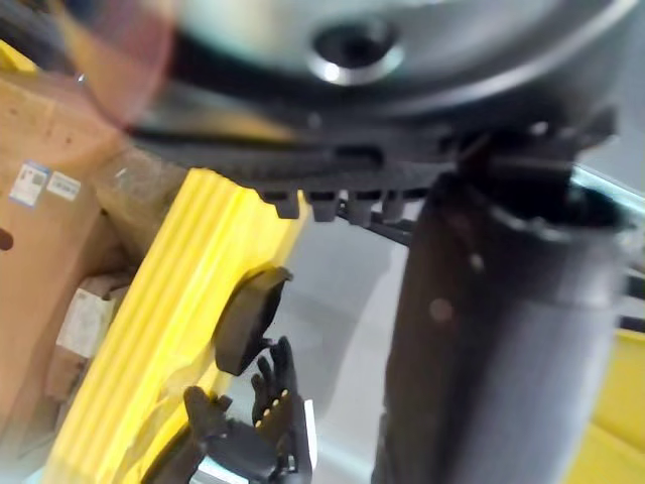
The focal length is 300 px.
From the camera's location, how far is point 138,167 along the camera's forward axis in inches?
15.00

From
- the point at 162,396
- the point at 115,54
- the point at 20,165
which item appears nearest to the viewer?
the point at 115,54

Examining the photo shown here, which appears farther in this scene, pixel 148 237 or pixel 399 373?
pixel 148 237

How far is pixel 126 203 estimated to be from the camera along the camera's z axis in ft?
1.187

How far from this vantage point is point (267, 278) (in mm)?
405

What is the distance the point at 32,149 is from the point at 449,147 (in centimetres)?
54.9

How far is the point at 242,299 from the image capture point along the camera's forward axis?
374mm

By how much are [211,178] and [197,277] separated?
8.4 cm

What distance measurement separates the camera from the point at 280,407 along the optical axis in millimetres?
327

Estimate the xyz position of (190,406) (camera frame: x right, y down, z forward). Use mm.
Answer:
(-144, 147, 299)

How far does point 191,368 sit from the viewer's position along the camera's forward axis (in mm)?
353

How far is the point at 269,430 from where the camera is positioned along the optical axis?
31.7cm

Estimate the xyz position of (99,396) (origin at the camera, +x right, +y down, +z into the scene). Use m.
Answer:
(-0.199, 0.116, 0.252)

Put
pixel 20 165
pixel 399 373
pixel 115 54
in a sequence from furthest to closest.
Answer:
pixel 20 165 → pixel 399 373 → pixel 115 54

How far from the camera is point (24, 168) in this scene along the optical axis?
0.388 meters

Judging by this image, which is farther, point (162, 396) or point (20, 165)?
point (20, 165)

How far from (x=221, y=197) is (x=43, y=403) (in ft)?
1.498

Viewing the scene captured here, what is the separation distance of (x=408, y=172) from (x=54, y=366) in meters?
0.559

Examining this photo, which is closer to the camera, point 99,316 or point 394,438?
point 394,438

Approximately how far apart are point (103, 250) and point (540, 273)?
0.513 m

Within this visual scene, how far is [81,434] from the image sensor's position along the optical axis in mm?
255

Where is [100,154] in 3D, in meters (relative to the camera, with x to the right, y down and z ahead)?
(-0.303, -0.134, 0.385)

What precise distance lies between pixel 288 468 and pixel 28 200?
0.466 meters
